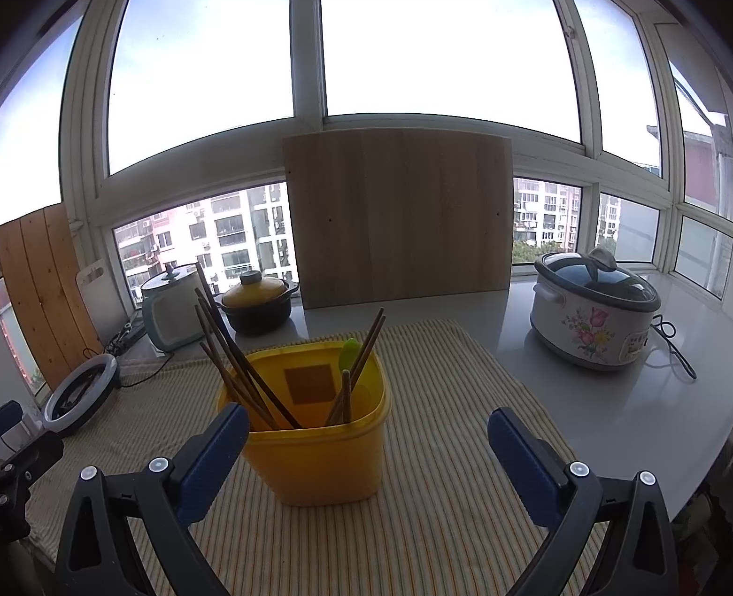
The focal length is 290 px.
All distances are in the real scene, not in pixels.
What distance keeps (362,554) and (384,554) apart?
0.068 feet

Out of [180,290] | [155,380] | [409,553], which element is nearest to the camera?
[409,553]

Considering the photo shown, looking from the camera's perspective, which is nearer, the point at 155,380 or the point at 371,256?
the point at 155,380

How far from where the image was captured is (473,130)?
25.97 inches

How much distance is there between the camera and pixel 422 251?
0.681 m

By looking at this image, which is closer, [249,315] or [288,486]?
[288,486]

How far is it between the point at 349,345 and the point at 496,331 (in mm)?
391

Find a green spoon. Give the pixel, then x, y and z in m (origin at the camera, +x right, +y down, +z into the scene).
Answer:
(351, 352), at (-0.014, 0.052, 0.274)

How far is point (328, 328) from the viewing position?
604 millimetres

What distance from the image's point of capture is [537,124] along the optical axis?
0.688 m

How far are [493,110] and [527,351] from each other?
0.692 metres

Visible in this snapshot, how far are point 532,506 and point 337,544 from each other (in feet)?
0.775

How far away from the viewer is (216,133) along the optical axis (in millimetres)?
556

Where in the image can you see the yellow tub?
(312, 426)

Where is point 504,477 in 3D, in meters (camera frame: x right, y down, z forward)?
(0.155, 0.197, 0.251)

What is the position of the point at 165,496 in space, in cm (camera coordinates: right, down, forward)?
(-5.1, 4.8, 4.6)

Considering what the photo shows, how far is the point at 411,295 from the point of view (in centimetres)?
71.7

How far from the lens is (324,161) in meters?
0.585

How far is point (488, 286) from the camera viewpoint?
0.733 m
